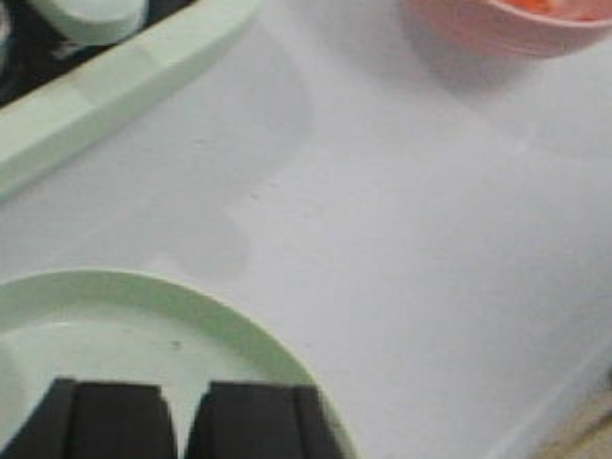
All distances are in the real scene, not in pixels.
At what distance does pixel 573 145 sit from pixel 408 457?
0.178 meters

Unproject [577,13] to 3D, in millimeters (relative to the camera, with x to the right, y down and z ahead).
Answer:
(125, -100, 491)

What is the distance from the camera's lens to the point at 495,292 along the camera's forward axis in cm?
42.6

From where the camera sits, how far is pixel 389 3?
0.489 meters

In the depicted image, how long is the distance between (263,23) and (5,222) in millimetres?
157

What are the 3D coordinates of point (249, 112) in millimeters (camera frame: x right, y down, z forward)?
(-24, -50, 432)

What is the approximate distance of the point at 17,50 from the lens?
0.333 m

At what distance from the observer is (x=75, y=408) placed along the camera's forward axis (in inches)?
4.20

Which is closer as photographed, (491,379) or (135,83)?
(135,83)

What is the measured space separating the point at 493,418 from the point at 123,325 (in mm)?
146

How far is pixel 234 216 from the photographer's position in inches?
15.92

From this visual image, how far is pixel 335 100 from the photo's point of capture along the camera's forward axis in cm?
45.0

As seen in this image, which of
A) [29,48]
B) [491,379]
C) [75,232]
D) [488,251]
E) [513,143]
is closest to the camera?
[29,48]

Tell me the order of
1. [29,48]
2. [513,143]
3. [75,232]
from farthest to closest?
1. [513,143]
2. [75,232]
3. [29,48]

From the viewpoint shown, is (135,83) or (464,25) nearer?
(135,83)

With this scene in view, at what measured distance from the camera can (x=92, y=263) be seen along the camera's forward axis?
1.228 feet

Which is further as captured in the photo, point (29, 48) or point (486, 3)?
point (486, 3)

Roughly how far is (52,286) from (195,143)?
99mm

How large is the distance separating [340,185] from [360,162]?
0.016 metres

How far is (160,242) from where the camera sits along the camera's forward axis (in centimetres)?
38.8

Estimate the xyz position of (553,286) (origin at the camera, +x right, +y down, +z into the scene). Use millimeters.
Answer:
(101, 23, 436)

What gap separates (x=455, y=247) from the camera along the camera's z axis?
0.431 m

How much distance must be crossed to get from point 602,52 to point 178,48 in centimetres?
24.1
